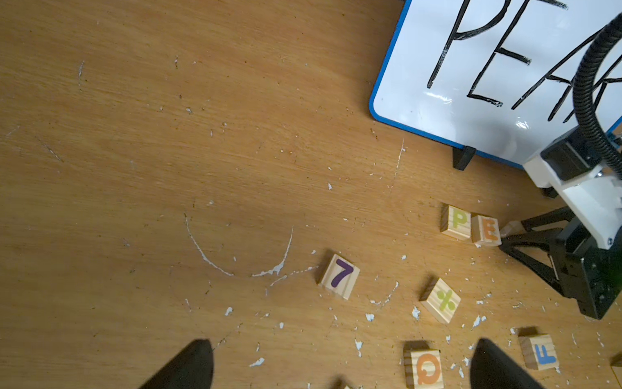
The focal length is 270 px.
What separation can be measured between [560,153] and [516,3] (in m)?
0.15

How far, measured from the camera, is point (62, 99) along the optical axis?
0.28 m

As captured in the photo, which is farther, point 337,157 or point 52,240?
point 337,157

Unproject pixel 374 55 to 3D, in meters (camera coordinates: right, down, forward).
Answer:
(0.093, -0.189, 0.395)

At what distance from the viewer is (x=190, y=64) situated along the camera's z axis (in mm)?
321

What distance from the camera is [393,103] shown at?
1.043 feet

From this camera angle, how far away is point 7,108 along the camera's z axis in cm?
26.3

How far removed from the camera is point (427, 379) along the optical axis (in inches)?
9.35

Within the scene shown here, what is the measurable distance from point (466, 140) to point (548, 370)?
258mm

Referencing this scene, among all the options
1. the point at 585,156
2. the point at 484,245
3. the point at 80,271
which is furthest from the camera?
the point at 484,245

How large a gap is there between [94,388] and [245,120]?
242mm

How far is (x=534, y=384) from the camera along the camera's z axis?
68mm

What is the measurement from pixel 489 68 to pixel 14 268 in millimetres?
459

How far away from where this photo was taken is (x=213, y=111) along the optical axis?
11.99 inches

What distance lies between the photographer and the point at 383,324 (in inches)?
10.28

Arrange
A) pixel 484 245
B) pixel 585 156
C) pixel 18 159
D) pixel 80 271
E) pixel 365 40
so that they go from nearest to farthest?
pixel 585 156, pixel 80 271, pixel 18 159, pixel 484 245, pixel 365 40

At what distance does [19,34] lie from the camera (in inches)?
11.51

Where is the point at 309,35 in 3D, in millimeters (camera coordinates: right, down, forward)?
(0, -205, 381)

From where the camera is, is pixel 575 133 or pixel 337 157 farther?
pixel 337 157

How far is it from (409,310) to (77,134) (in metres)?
0.35

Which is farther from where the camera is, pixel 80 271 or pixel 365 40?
pixel 365 40

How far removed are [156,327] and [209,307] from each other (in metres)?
0.04

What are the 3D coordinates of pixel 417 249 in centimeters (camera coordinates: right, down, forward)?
(11.9, 5.7, 29.7)
